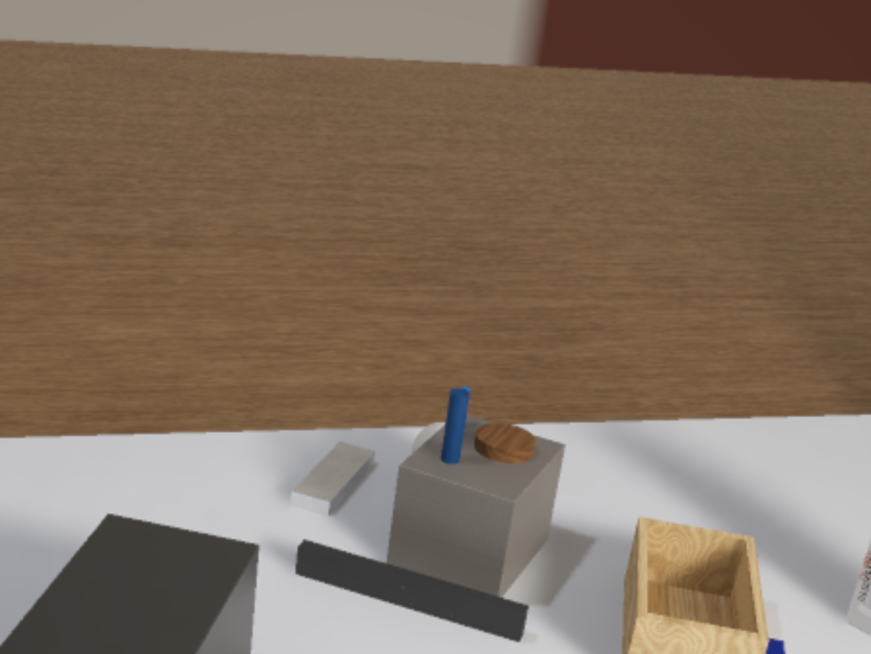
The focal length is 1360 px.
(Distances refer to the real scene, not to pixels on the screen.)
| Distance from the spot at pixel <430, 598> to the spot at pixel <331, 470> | 15 centimetres |
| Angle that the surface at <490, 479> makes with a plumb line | 90° |
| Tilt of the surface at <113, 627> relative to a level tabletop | 0° |
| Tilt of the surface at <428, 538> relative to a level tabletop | 90° |
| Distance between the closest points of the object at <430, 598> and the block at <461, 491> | 2 centimetres |
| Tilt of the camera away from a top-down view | 69° |
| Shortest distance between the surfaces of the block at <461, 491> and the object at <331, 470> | 5 centimetres |
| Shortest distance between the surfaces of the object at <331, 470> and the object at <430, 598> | 6 centimetres |
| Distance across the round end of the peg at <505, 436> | 3 centimetres |
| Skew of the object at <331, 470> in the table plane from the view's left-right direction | 72° |
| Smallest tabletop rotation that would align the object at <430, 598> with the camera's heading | 74° |
